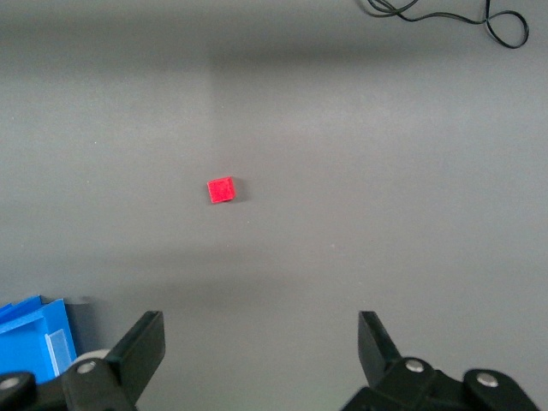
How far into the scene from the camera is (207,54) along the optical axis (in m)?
0.549

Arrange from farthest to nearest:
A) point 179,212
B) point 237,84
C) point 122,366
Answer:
point 179,212 > point 237,84 > point 122,366

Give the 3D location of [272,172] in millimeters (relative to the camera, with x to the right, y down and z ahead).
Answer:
(-6, -60, 579)

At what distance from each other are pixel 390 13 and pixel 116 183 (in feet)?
1.791

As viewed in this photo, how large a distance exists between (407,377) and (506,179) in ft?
1.980

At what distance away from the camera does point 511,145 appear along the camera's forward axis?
56.2 centimetres

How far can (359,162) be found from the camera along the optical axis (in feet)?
1.881

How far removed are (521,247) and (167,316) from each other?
0.666 meters

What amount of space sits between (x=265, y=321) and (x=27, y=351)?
44.1cm

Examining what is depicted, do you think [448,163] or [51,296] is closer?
[448,163]

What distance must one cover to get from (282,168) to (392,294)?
0.310 m

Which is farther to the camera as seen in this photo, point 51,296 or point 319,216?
point 51,296

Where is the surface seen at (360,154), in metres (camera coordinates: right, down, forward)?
(0.144, -0.090, 0.571)

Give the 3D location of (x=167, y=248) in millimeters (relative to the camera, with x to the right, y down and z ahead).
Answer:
(-200, 77, 607)

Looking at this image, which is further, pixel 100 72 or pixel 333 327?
pixel 333 327

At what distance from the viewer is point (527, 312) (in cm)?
61.2

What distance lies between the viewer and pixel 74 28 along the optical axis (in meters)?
0.547

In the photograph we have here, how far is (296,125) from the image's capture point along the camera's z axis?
565mm

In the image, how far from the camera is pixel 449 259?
59.9 cm

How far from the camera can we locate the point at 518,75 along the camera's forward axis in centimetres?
54.3

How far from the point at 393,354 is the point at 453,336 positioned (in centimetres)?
62.1

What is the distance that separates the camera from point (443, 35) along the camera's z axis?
53.5cm

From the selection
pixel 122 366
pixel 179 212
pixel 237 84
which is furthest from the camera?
pixel 179 212
